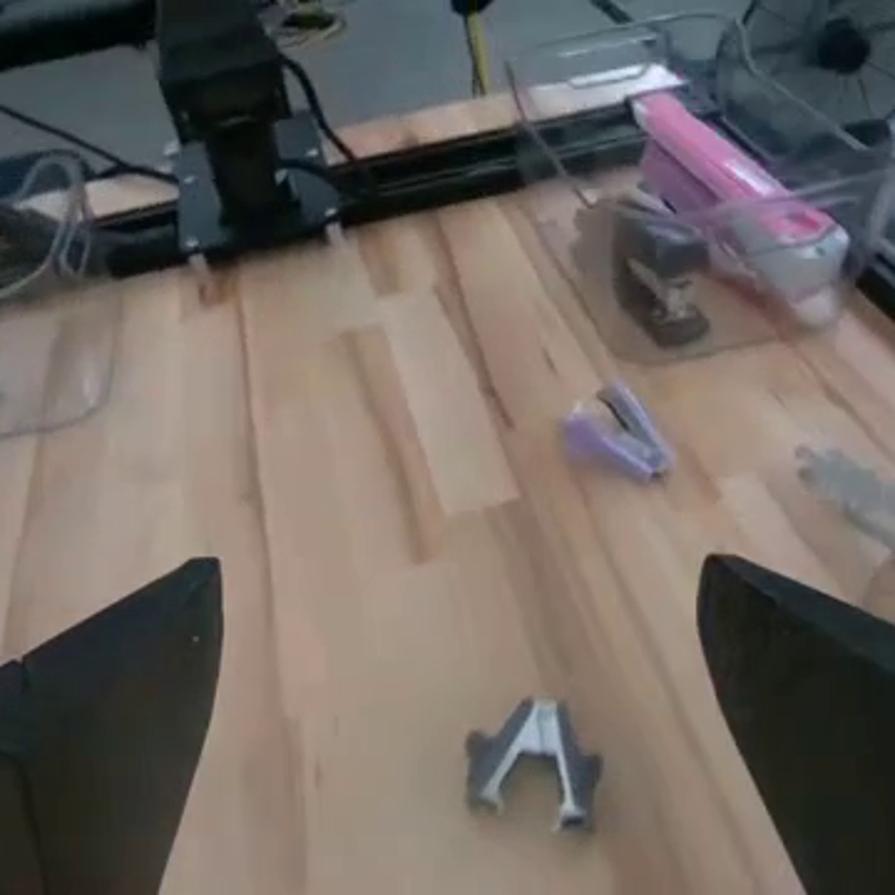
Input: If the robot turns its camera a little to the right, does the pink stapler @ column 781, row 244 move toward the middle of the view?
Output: yes
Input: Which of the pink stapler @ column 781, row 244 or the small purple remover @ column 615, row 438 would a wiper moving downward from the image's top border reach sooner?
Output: the pink stapler
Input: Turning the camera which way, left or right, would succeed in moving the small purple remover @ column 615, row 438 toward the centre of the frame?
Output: right
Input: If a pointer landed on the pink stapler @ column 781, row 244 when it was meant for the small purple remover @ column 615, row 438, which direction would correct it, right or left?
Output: left
